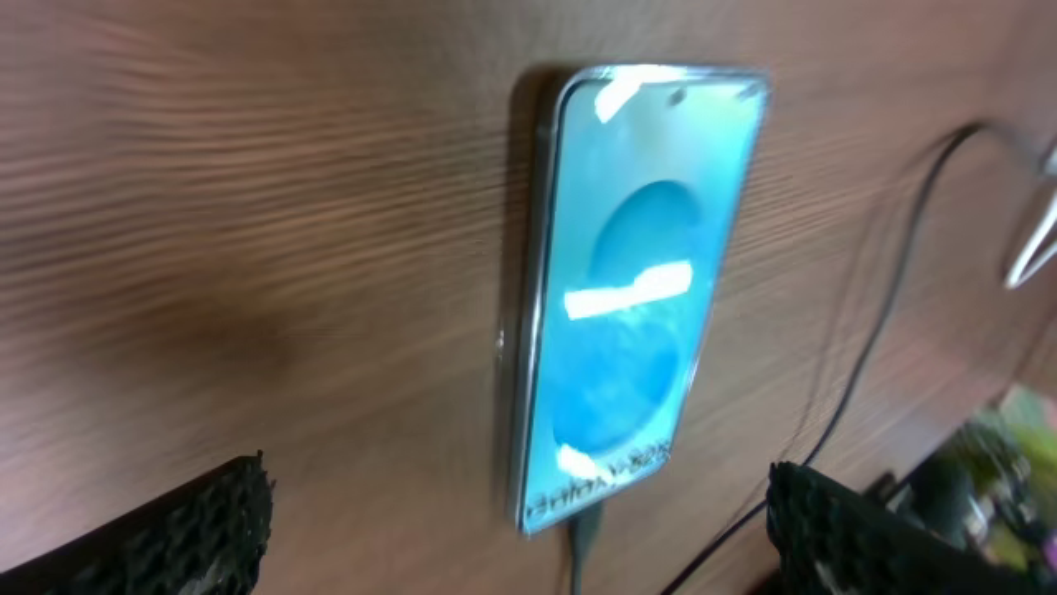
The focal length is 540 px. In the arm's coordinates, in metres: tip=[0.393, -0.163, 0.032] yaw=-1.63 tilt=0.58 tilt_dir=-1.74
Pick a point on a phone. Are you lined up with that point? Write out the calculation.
Phone: pixel (636, 298)
Where the gripper would land: (418, 355)
Offset right in the picture ≈ 0.063 m
Offset up in the picture ≈ 0.002 m
Picture right, in the arm's axes = (cos(yaw), sin(yaw)) = (cos(-1.63), sin(-1.63)) = (-0.059, -0.998)
Picture up, in the arm's axes = (-sin(yaw), cos(yaw)) = (0.998, -0.059)
Move = offset right * picture right + offset up * picture up = 0.063 * (-0.059, -0.998) + 0.002 * (0.998, -0.059) = (-0.002, -0.063) m
Goal = tip + move = (0.393, -0.163) + (-0.002, -0.063) = (0.391, -0.226) m
Distance to move = sqrt((-0.002)^2 + (-0.063)^2) = 0.063 m
Lined up (within 0.02 m)? 0.063 >= 0.02, so no
